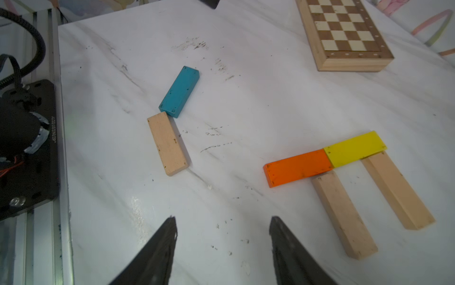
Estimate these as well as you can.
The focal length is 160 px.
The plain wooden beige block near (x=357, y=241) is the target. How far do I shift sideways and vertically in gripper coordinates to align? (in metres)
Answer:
You'd move 0.159 metres to the right and 0.099 metres down.
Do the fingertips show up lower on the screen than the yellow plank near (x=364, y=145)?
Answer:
Yes.
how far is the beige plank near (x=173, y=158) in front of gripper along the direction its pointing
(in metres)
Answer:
Roughly 0.122 metres.
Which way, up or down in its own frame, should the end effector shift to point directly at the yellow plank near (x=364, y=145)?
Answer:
In the end effector's frame, the vertical direction toward the yellow plank near (x=364, y=145) is down.
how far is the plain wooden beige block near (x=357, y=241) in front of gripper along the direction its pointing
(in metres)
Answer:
Roughly 0.055 metres.
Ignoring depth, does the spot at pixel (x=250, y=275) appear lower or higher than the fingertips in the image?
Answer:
The spot at pixel (x=250, y=275) is lower in the image.
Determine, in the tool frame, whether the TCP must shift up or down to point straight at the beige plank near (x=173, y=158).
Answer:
In the gripper's frame, pointing straight at the beige plank near (x=173, y=158) requires the gripper to move down.
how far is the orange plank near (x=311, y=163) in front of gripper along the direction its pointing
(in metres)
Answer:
Roughly 0.122 metres.
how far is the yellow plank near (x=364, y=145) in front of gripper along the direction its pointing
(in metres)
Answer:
Roughly 0.144 metres.
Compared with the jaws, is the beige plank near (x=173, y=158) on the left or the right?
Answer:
I'm going with left.
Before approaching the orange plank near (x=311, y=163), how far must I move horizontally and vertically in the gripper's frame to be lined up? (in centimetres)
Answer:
Aligning the claw with the orange plank near (x=311, y=163) in the tool frame takes 12.4 centimetres to the right and 4.3 centimetres down.
